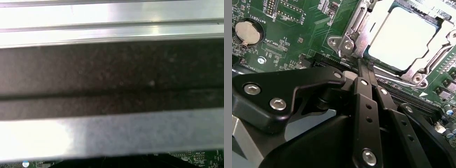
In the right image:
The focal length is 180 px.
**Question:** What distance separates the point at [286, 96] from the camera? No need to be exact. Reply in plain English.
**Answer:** That's 3 inches.

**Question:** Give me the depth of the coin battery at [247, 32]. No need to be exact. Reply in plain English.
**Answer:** The coin battery at [247, 32] sits about 6 inches away.

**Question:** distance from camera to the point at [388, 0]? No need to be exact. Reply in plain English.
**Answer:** It's 5 inches away.

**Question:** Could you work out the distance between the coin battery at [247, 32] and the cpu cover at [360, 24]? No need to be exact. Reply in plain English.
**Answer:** 4 inches or so.

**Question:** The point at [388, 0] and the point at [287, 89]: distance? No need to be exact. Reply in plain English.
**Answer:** Approximately 4 inches.

